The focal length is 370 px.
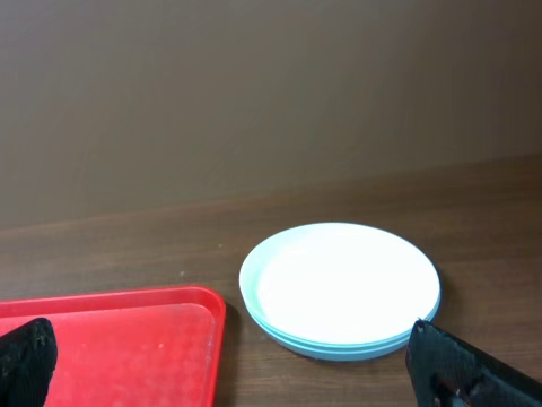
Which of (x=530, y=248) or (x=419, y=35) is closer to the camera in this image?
(x=530, y=248)

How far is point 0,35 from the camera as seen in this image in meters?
0.507

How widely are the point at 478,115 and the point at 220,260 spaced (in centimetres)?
45.0

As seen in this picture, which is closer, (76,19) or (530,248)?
(530,248)

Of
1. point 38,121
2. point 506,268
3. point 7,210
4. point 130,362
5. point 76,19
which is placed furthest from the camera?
point 7,210

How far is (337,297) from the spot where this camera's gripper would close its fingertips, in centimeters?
28.4

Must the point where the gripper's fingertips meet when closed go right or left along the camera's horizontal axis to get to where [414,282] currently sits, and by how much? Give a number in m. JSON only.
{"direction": "right", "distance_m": 0.142}

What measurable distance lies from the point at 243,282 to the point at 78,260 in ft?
0.942

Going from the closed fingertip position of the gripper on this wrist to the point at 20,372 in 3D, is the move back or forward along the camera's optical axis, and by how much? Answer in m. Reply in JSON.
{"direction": "back", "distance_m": 0.020}

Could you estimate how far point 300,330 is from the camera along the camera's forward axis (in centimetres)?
32.8

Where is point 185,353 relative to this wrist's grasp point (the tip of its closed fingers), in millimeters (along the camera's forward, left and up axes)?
(231, 67, -101)

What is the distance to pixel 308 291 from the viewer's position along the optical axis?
14.78 inches

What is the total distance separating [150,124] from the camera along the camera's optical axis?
57.5 cm

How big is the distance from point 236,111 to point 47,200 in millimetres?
379

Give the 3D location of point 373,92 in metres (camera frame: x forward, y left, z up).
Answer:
(0.570, -0.152, 0.168)

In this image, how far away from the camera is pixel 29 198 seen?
2.036ft

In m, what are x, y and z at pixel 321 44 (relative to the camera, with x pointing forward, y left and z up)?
(0.538, -0.071, 0.229)

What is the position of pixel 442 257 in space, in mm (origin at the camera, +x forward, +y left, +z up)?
(411, -181, -57)

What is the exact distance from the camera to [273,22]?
522 mm

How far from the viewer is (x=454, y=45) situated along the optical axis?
54.8 cm

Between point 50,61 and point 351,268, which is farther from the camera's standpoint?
point 50,61

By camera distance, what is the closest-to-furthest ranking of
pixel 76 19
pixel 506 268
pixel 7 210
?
pixel 506 268, pixel 76 19, pixel 7 210

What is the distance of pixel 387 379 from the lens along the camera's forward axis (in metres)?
0.285

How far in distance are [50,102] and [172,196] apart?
0.248m

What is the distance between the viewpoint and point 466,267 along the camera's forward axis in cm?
39.1

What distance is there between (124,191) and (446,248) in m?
0.495

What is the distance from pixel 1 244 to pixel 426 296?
649 millimetres
